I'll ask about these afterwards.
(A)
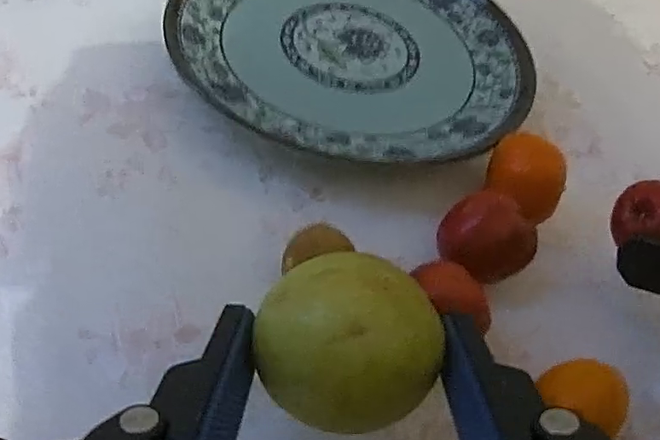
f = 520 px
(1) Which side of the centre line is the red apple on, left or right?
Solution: Right.
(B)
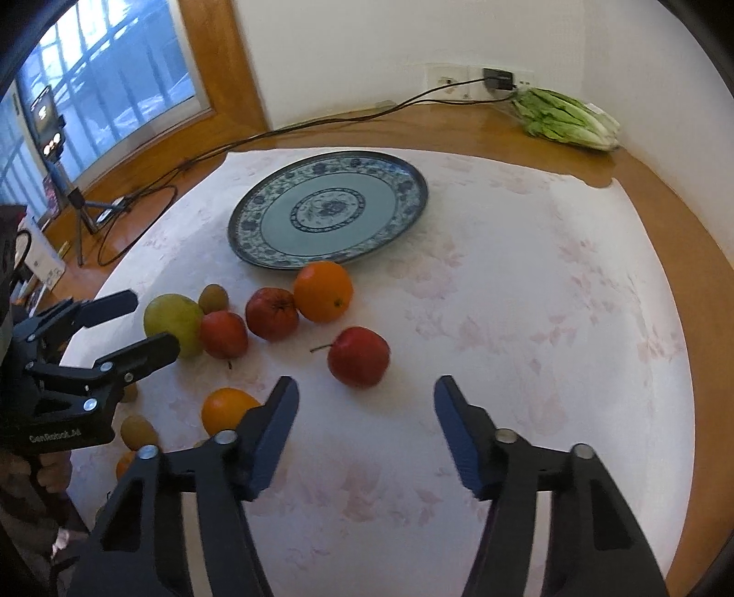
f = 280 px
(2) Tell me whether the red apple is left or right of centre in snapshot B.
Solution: Left.
